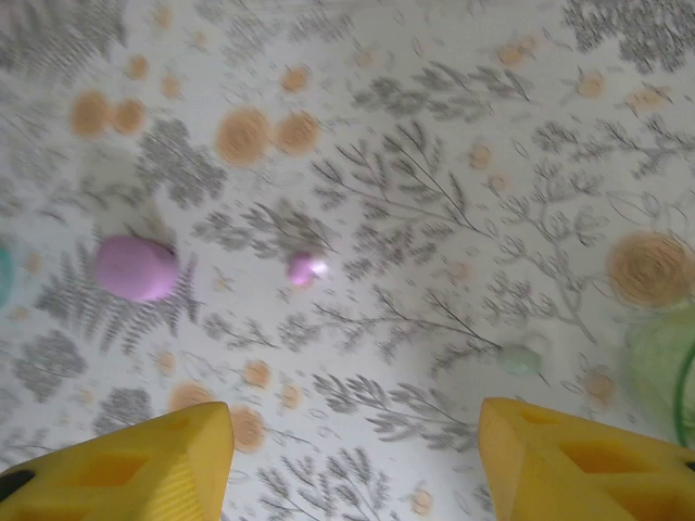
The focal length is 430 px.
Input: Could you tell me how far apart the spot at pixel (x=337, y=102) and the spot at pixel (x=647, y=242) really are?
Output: around 19.7 cm
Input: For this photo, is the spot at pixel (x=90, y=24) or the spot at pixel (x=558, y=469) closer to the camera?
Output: the spot at pixel (x=558, y=469)
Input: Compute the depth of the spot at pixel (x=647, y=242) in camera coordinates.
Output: around 21.8 cm
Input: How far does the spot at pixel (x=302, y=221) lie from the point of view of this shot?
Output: around 27.7 cm
